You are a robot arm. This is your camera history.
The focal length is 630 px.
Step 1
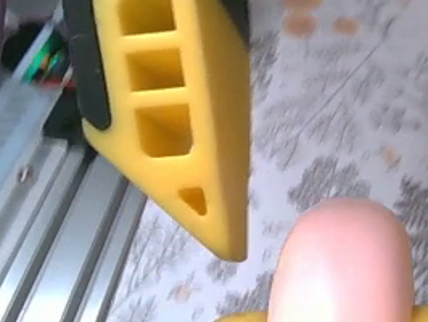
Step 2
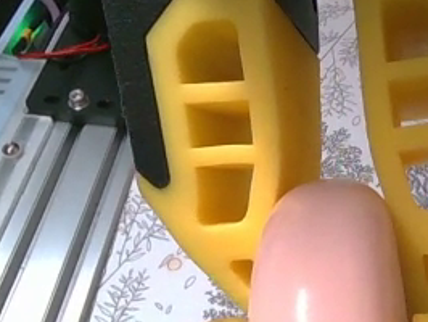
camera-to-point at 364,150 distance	39.4 cm.
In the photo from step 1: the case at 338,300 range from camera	8.0 cm.
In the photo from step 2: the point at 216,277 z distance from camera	11.1 cm.
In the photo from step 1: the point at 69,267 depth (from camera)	37.8 cm.
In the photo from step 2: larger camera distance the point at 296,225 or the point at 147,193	The point at 147,193.
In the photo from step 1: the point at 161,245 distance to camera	38.2 cm.
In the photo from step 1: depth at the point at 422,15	51.8 cm.
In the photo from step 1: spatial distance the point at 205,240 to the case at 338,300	5.1 cm.
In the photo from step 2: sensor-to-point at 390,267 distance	8.8 cm.
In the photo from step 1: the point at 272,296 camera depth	8.8 cm.
